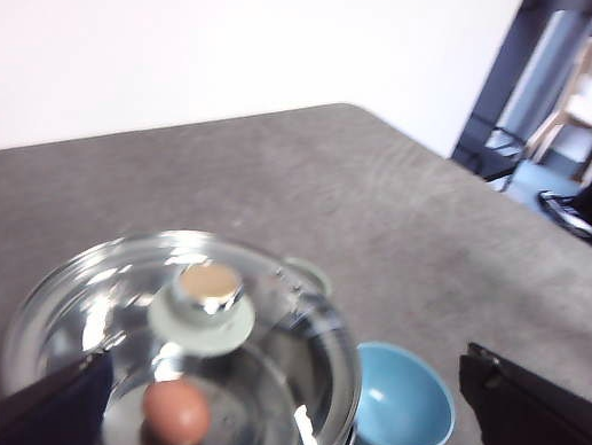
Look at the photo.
| vertical aim offset for the brown egg, gripper frame | 17.4 cm down |
| the brown egg lateral position vs fingertips | 7.4 cm left |
| the lid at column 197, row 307 separation from fingertips | 19.9 cm |
